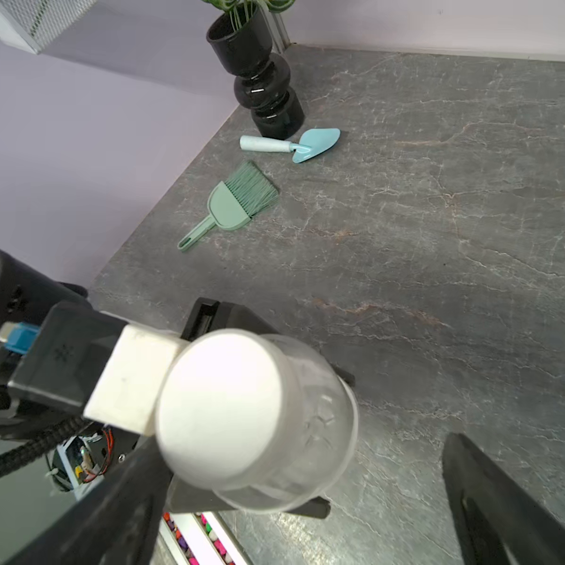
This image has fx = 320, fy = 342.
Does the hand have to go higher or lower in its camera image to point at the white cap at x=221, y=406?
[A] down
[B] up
[B]
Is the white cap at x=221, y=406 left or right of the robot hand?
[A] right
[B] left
[B]
